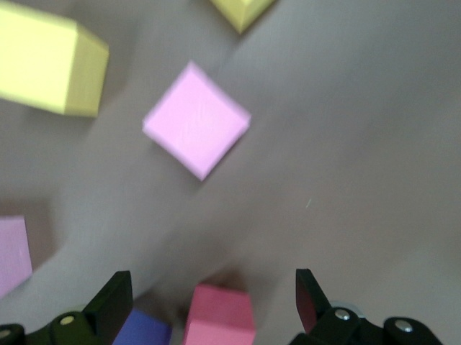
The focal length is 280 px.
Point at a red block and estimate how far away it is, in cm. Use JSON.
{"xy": [220, 316], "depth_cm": 26.3}
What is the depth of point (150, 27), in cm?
25.9
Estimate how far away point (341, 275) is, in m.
0.308
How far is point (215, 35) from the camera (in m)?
0.261
